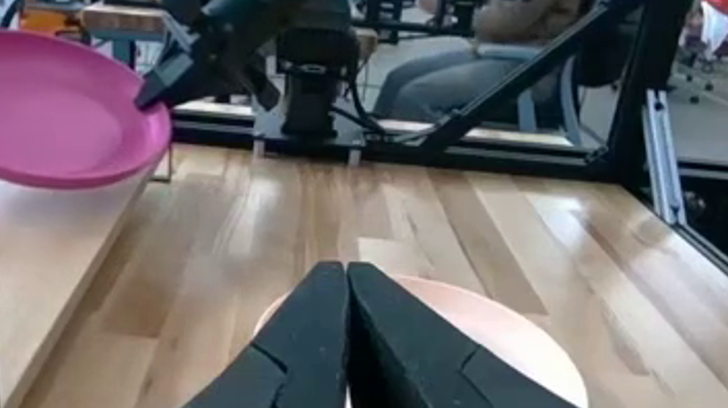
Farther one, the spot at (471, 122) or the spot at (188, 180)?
Between the spot at (471, 122) and the spot at (188, 180), the more distant from the lens is the spot at (471, 122).

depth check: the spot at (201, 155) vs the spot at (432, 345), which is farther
In terms of distance to the camera, between the spot at (201, 155) and the spot at (432, 345) the larger belongs to the spot at (201, 155).

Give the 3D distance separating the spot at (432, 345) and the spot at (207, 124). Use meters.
The segment joining the spot at (432, 345) and the spot at (207, 124) has a length of 0.729 m.

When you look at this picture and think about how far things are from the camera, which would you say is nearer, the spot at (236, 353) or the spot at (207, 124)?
Between the spot at (236, 353) and the spot at (207, 124), the one closer to the camera is the spot at (236, 353).

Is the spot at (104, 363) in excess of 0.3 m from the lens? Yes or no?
Yes

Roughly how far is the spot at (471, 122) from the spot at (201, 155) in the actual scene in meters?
The spot at (201, 155) lies at a distance from the spot at (471, 122) of about 0.308 m.

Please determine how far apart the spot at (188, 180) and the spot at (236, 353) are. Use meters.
The spot at (188, 180) and the spot at (236, 353) sit about 0.289 m from each other.

